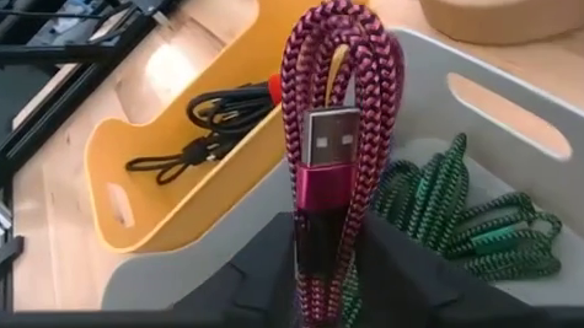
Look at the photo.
What is the depth value of the plug located at x=311, y=221? Roughly is fine. Use a full sentence.
The plug located at x=311, y=221 lies at roughly 9 cm from the camera.
How far is the spot at x=257, y=80 away from the plug located at x=311, y=221? Roughly is fine. Use a full sentence.
From the spot at x=257, y=80 to the plug located at x=311, y=221 it is 25 cm.
The spot at x=221, y=144 is how far from the camera? Roughly is fine. Use a full sentence.
The camera depth at the spot at x=221, y=144 is 31 cm.
The spot at x=341, y=100 and the spot at x=217, y=144: which of them is farther from the lens? Use a full sentence.
Of the pair the spot at x=341, y=100 and the spot at x=217, y=144, the one farther out is the spot at x=217, y=144.
Range to the spot at x=293, y=286? Roughly is fine. Use a full sentence.
The spot at x=293, y=286 appears at a camera distance of 9 cm.
depth from camera for the spot at x=112, y=177
Roughly is fine. Use a full sentence.
From where the picture was taken, the spot at x=112, y=177 is about 28 cm away.
how far between the spot at x=221, y=144 and the spot at x=112, y=177
Roughly is fine. Use a full sentence.
distance from the spot at x=221, y=144 to the spot at x=112, y=177 is roughly 8 cm
Roughly how much farther back than the spot at x=406, y=305 is the spot at x=257, y=80? Roughly is fine. Use a full sentence.
The spot at x=257, y=80 sits deeper in the scene than the spot at x=406, y=305, by 26 cm.
